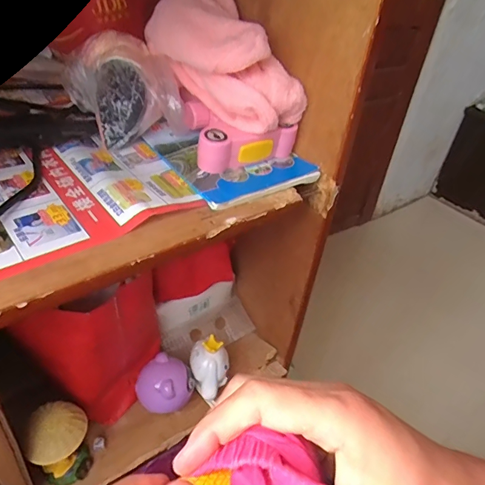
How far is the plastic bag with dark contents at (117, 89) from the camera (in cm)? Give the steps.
Edges: (103, 31), (130, 143)
True span ≈ 12.4 cm
Span in the image = √((130 − 103)² + (143 − 31)²) = 115 px
Focal length ≈ 420 px
Depth = focal length × true span ÷ span in the image = 420 × 12.4 ÷ 115 = 45.3 cm
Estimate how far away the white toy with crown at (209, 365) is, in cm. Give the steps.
Edges: (197, 341), (214, 400)
True span ≈ 8.3 cm
Span in the image = √((214 − 197)² + (400 − 341)²) = 61 px
Depth = focal length × true span ÷ span in the image = 420 × 8.3 ÷ 61 = 57.1 cm
